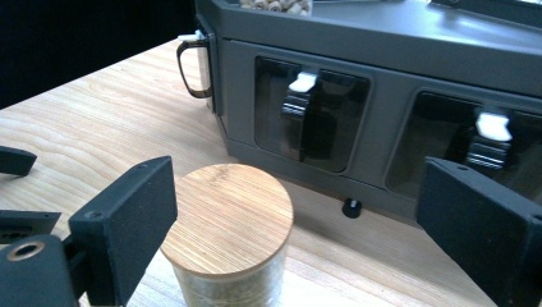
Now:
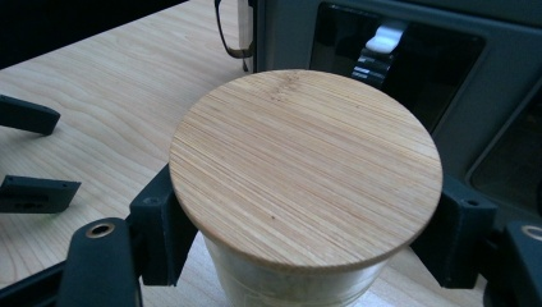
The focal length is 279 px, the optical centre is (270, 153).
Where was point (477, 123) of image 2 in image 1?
[381, 139]
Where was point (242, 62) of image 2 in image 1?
[205, 100]
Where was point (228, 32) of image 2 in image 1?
[192, 74]
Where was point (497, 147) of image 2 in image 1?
[397, 156]
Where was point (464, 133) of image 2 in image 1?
[375, 148]
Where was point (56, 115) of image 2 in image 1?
[33, 157]
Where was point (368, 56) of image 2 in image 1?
[292, 95]
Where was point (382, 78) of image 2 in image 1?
[304, 111]
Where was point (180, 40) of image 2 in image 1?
[150, 83]
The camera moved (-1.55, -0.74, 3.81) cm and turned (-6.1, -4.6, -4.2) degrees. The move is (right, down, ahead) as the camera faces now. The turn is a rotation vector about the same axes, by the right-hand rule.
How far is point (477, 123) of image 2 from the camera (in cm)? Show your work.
In image 1: (381, 139)
Lens distortion: small
Without the rotation = (381, 139) rotated by (6.1, 4.6, 4.2) degrees = (411, 117)
Shift in x = 411 - 477 = -66 px
Pixels from centre = 411 - 270 = 141 px
Depth = (focal length * move right - pixels from centre * move ahead) / shift = (279 * (-1.55) - 141 * 3.81) / (-66) = (-432.45 - 537.21) / (-66) = -969.66 / (-66) = 14.7 cm
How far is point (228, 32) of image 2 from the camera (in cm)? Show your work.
In image 1: (192, 74)
Lens distortion: small
Without the rotation = (192, 74) rotated by (6.1, 4.6, 4.2) degrees = (220, 38)
Shift in x = 220 - 228 = -8 px, too small to triangulate
Estimated depth ≈ 40.7 cm
